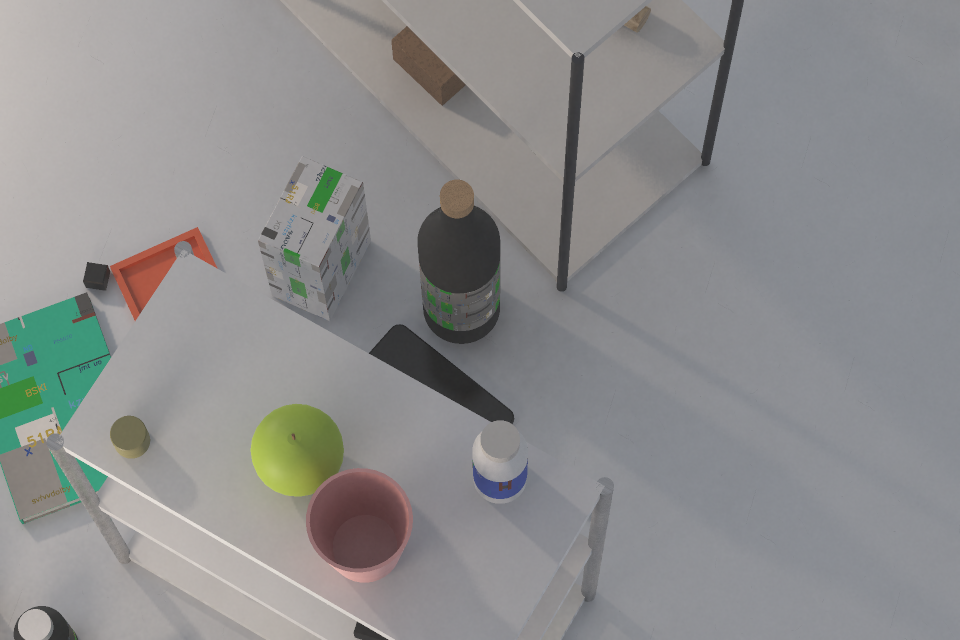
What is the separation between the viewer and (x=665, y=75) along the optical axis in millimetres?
2269

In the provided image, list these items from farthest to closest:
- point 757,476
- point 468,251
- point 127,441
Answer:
point 757,476, point 468,251, point 127,441

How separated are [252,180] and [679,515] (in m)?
0.544

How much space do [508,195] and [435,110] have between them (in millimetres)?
118

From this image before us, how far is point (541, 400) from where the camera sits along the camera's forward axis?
2461 mm

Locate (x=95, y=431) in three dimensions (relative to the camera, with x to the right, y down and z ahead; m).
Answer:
(-0.310, 0.090, 2.038)

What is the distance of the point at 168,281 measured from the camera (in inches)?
81.84

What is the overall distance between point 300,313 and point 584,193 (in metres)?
0.306

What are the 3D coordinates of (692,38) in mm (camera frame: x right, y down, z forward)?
(192, -254, 2281)

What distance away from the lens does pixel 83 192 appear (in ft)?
8.314

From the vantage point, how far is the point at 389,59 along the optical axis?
256.6cm

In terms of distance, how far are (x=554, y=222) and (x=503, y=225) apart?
51 millimetres

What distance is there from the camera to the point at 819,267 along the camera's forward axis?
2.503m

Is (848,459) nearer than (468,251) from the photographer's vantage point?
No

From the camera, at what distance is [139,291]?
8.192 feet

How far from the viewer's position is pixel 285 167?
254.1 cm

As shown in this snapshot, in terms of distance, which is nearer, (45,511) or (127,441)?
(127,441)
